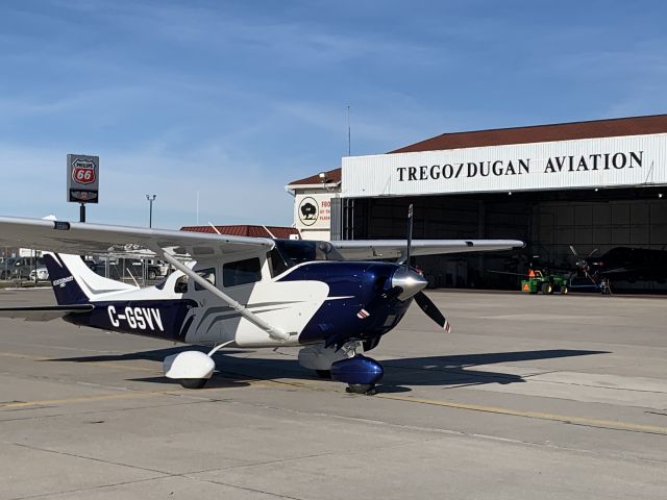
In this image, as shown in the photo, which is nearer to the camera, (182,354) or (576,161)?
(182,354)

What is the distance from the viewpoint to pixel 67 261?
15.8m

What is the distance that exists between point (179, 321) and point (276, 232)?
41156 millimetres

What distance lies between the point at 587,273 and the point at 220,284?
130 ft

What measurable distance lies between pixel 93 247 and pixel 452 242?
609 cm

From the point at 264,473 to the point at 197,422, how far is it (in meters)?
2.56

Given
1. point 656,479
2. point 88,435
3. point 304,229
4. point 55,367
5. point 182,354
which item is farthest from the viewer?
point 304,229

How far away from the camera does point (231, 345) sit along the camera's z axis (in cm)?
1284

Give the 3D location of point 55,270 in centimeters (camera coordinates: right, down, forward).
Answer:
(-491, 36, 1588)

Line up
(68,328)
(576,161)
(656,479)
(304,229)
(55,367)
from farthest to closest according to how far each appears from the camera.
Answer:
(304,229), (576,161), (68,328), (55,367), (656,479)

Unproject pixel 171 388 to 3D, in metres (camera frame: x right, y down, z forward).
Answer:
(-2.17, 1.85, 12.05)

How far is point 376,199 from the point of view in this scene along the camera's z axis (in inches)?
2008

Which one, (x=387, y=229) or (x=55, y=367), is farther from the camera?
(x=387, y=229)

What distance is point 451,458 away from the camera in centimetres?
747

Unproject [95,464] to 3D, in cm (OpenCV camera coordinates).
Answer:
(-186, 168, 703)

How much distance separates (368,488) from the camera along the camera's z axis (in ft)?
20.8

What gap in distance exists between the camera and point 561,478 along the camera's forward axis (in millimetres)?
6766

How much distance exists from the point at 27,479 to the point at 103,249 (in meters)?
7.22

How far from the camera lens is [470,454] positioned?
7.68 metres

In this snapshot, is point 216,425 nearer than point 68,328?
Yes

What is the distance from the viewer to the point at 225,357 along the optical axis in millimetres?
15789

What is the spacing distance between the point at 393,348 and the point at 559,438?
9635 mm

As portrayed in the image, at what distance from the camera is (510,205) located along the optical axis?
5922 centimetres
